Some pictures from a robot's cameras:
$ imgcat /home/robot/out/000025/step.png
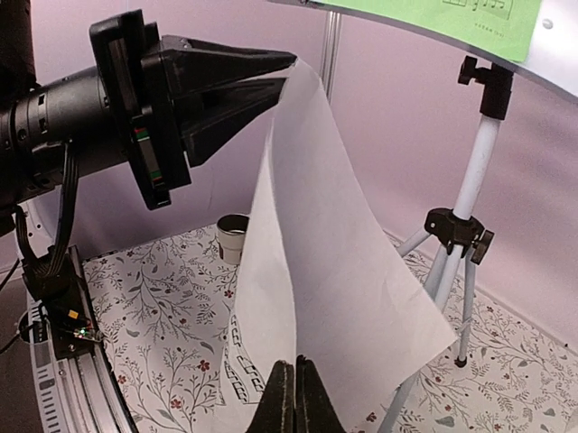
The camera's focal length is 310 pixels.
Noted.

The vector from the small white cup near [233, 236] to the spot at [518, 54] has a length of 21.0 in.
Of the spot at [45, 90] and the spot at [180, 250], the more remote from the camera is the spot at [180, 250].
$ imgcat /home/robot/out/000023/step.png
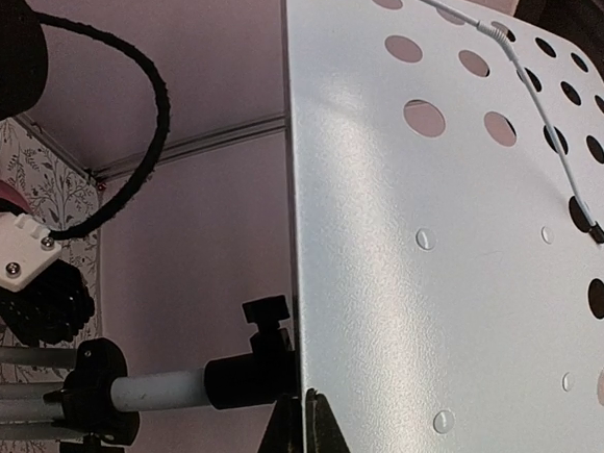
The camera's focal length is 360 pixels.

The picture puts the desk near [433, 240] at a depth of 4.7 in.
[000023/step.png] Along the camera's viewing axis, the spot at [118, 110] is 24.0 in out.
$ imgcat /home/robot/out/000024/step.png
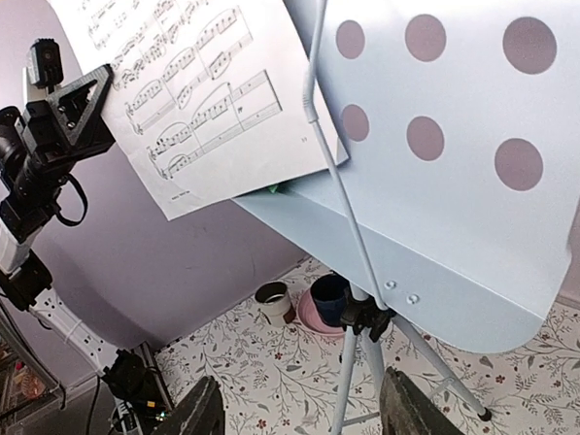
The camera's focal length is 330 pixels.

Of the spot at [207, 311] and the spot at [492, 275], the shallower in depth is the spot at [492, 275].
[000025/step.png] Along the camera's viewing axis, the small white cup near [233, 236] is 23.1 in out.
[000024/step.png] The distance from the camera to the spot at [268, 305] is 27.3 in.
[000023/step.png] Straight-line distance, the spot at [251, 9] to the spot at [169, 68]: 7.1 in.
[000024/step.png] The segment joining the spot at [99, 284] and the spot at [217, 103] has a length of 27.7 in.
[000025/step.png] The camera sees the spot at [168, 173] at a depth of 5.6 in.
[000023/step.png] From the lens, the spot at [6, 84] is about 4.0 in away.
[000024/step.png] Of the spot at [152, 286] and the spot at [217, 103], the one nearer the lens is the spot at [217, 103].
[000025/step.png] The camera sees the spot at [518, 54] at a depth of 5.9 in.
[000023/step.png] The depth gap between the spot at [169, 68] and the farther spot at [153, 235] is 5.4 in.
